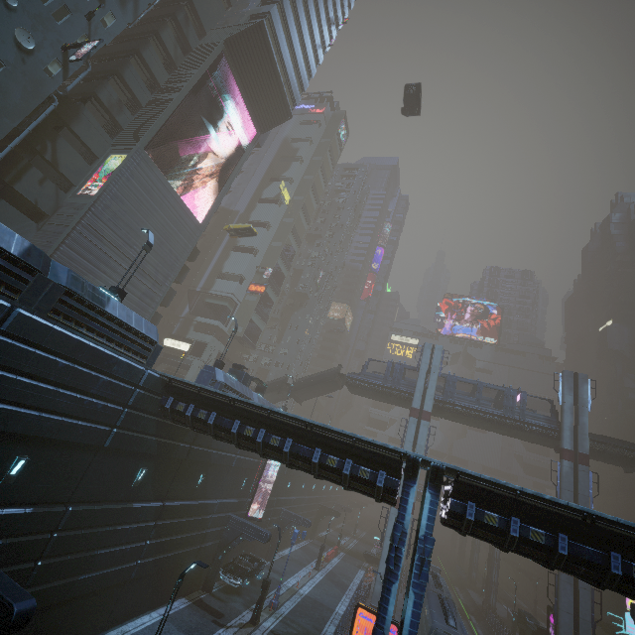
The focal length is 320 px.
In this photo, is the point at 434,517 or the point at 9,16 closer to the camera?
the point at 434,517

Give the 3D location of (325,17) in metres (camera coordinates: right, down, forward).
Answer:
(1.11, -39.35, 41.62)

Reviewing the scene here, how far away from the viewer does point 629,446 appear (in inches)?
1187

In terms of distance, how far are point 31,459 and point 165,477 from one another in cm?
769

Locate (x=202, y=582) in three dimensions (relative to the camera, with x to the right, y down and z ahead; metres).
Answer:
(-8.44, 19.54, 23.38)

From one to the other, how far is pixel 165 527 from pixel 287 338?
5178 cm

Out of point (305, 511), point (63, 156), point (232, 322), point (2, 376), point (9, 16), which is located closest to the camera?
point (2, 376)

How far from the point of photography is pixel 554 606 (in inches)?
1013

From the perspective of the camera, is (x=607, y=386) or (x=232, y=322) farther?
(x=607, y=386)

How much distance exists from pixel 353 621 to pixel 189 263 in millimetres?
55244

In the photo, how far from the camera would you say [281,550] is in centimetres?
3834

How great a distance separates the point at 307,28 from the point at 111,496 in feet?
161

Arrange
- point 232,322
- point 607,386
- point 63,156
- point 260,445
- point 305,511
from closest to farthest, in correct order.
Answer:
1. point 260,445
2. point 63,156
3. point 305,511
4. point 232,322
5. point 607,386

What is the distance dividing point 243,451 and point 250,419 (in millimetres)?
12527

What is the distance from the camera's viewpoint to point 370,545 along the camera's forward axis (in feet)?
198

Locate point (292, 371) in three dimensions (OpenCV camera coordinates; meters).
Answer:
(-5.31, 11.36, 66.69)

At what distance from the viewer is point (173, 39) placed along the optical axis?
28578 millimetres

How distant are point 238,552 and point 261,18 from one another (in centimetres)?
5022

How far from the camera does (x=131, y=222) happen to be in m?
24.9

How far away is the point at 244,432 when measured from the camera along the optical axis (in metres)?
14.3

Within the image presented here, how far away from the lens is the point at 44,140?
21312 mm

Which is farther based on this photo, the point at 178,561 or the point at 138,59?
the point at 138,59

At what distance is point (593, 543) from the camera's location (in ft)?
33.3
